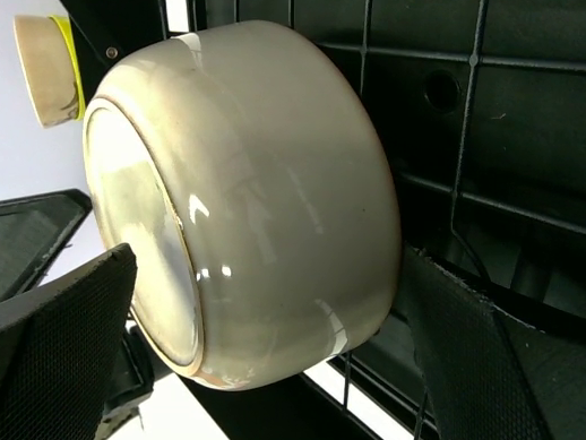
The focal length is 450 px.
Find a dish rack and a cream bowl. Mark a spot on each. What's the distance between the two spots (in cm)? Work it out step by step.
Dish rack: at (473, 31), depth ≈ 14.2 cm
Cream bowl: at (237, 167), depth ≈ 11.8 cm
Gap in the image plane ≈ 8.7 cm
Depth gap = 14.2 - 11.8 = 2.4 cm
Total distance = √(gap in the image plane² + depth gap²) = √(8.7² + 2.4²) = 9.0 cm
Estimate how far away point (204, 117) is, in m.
0.121
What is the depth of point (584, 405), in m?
0.063
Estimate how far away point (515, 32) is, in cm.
13.2
